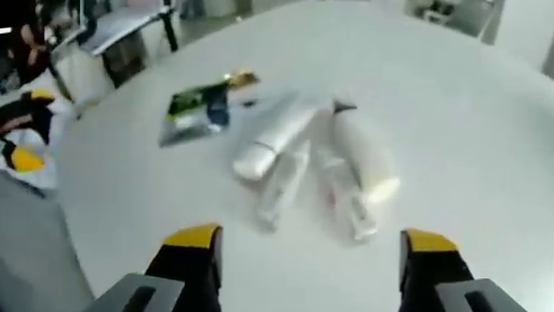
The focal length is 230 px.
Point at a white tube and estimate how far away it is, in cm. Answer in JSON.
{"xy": [286, 179], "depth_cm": 23.0}
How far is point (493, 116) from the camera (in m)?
0.337
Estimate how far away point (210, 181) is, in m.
0.260
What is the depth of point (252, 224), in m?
0.220
